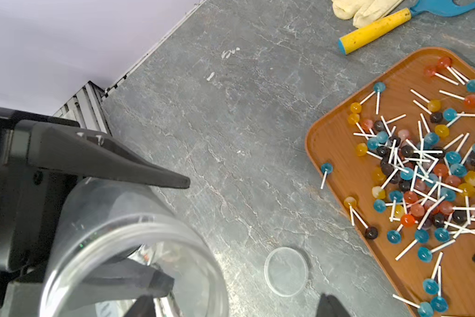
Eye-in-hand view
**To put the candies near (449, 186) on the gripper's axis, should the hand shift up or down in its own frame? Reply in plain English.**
Shift down.

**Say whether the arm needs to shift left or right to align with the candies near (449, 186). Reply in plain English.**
The candies near (449, 186)? right.

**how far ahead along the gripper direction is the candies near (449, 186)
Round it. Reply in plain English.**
23 cm or so.

